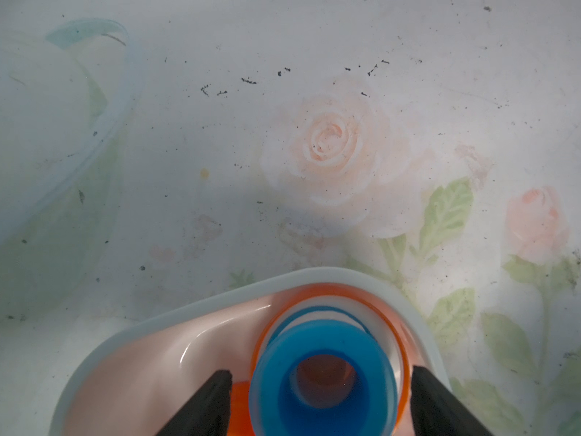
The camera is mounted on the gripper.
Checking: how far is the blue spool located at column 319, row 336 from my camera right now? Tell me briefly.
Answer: Its depth is about 3.9 in.
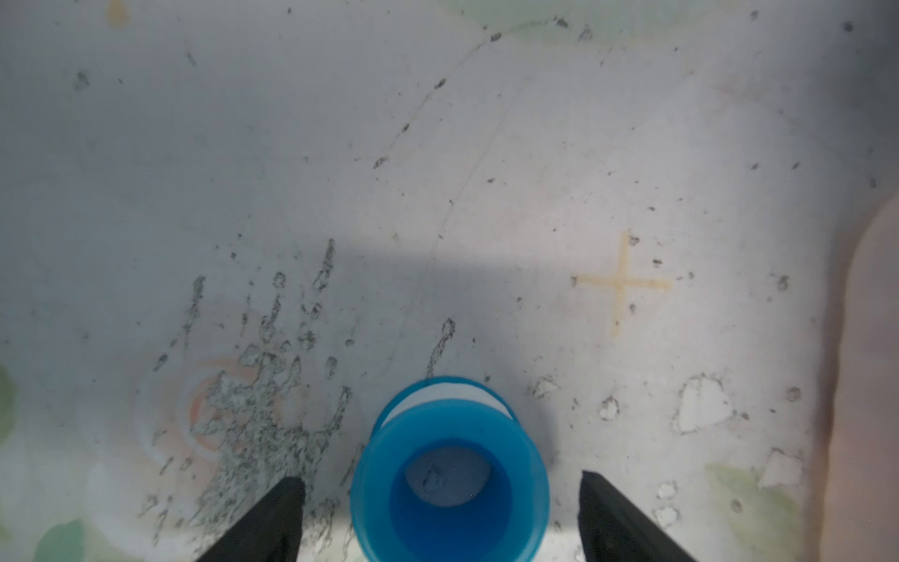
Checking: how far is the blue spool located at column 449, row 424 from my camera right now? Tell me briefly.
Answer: Its depth is about 3.4 in.
